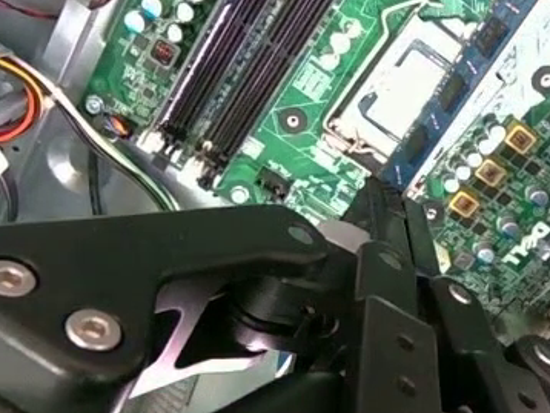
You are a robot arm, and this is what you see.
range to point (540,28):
234 mm
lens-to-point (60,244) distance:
89 mm
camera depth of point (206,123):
264 mm
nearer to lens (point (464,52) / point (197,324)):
point (197,324)
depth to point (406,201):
164 mm
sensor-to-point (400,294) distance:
113 mm
